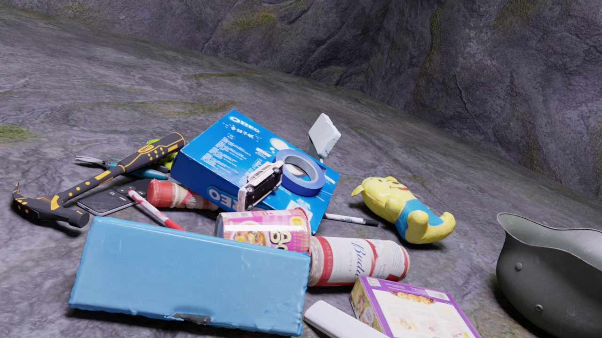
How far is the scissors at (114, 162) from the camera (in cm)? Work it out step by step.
Edges: (76, 156), (168, 178)
Real span across the line of sight ≈ 15.8 cm
Span in the image = √((168 − 76)² + (178 − 156)²) = 95 px
Focal length ≈ 430 px
Distance from the camera = focal length × real span ÷ span in the image = 430 × 15.8 ÷ 95 = 71.5 cm
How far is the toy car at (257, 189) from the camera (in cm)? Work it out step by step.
Edges: (237, 202), (283, 164)
Real span across the line of sight ≈ 8.4 cm
Span in the image = √((283 − 237)² + (202 − 164)²) = 60 px
Distance from the camera = focal length × real span ÷ span in the image = 430 × 8.4 ÷ 60 = 60.2 cm
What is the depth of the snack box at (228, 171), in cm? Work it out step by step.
Edges: (184, 146), (319, 226)
Real span across the line of sight ≈ 26.2 cm
Span in the image = √((319 − 184)² + (226 − 146)²) = 157 px
Distance from the camera = focal length × real span ÷ span in the image = 430 × 26.2 ÷ 157 = 71.8 cm
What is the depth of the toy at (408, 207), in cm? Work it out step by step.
Edges: (361, 182), (446, 237)
Real span across the line of sight ≈ 20.7 cm
Span in the image = √((446 − 361)² + (237 − 182)²) = 101 px
Distance from the camera = focal length × real span ÷ span in the image = 430 × 20.7 ÷ 101 = 88.1 cm
